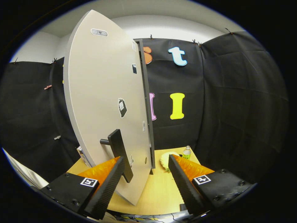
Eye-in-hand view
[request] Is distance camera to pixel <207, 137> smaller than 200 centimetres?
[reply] Yes.
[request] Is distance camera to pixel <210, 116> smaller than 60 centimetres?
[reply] No.
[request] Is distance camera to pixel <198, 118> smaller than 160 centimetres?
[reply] Yes.
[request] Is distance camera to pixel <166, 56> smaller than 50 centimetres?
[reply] No.
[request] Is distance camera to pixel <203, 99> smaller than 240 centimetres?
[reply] Yes.
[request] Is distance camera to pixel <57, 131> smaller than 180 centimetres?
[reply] Yes.
